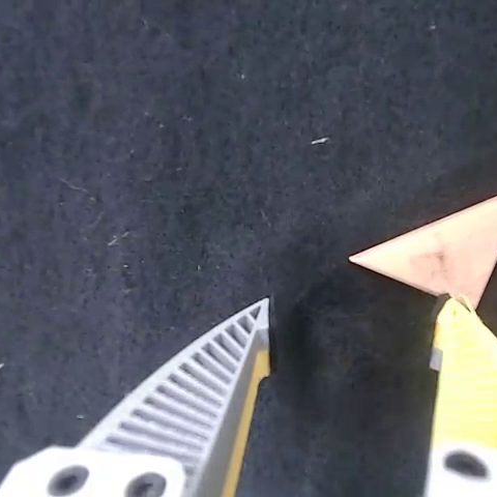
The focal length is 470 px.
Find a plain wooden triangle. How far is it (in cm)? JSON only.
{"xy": [445, 254], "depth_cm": 12.4}
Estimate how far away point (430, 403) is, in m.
0.128
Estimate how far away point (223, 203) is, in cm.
12.7
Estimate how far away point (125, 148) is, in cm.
12.8
